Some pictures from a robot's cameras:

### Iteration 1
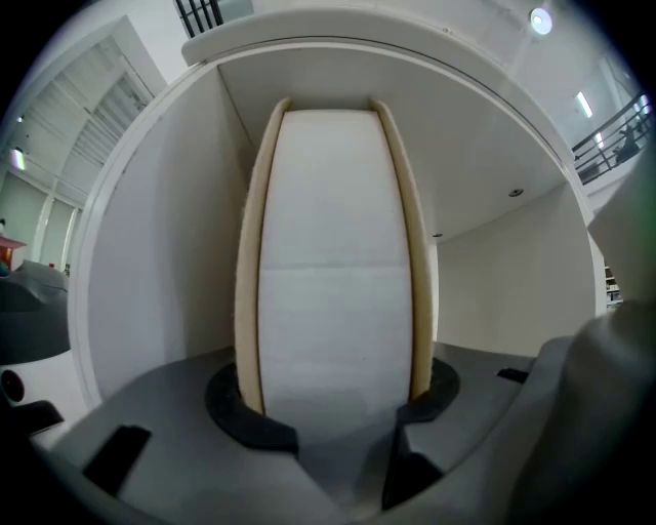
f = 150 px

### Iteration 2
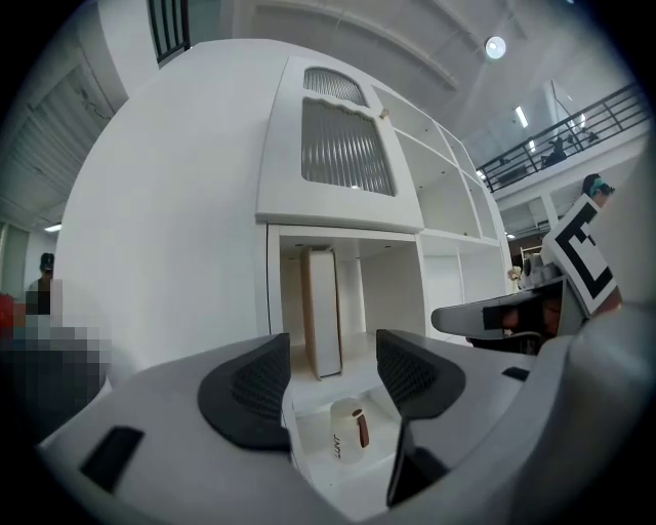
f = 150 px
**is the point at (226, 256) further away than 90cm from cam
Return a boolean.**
false

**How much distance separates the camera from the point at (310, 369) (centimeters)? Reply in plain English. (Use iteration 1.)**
Roughly 6.1cm.

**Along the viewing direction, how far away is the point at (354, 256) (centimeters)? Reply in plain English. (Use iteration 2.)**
40.0cm, roughly.

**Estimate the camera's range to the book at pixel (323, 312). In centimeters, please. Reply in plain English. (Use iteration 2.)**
Maybe 23.9cm.

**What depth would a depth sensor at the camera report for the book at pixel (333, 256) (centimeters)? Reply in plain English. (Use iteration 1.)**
About 7.3cm from the camera.

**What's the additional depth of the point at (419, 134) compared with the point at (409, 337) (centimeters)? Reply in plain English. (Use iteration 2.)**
The point at (419, 134) is farther by 54.0cm.

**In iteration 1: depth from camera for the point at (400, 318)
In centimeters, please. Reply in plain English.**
Roughly 6.7cm.

